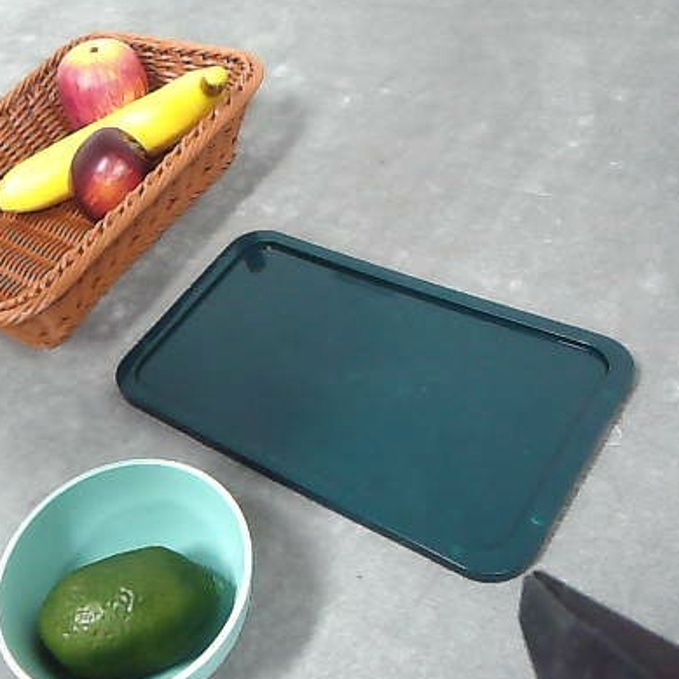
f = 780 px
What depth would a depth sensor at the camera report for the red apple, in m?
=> 0.587 m
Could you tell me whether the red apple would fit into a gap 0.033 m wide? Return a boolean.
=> false
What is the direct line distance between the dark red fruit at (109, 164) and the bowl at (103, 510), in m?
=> 0.256 m
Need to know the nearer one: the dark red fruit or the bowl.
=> the bowl
